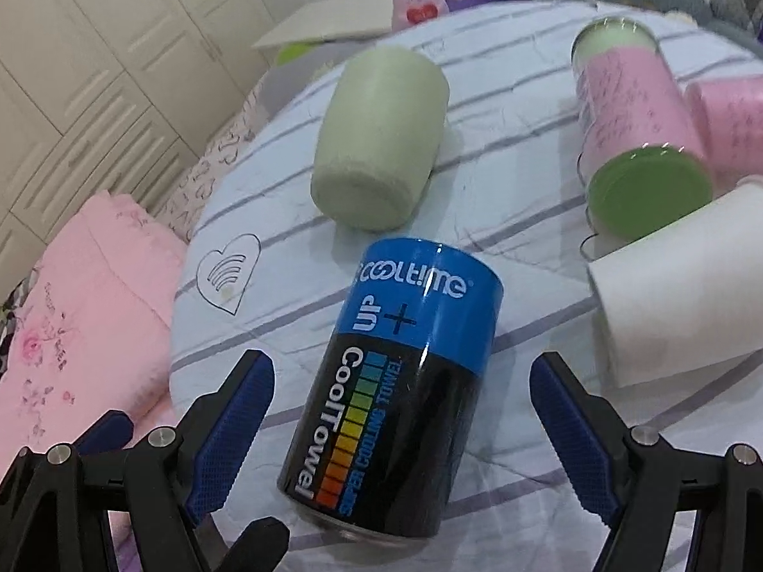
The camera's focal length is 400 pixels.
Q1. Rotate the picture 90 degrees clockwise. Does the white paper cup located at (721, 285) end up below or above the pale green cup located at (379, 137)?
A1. Below.

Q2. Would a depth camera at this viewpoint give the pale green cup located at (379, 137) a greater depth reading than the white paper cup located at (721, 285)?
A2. Yes.

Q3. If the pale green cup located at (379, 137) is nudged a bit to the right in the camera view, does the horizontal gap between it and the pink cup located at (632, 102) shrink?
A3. Yes.

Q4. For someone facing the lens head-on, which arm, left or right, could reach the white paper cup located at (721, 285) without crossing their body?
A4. Left.

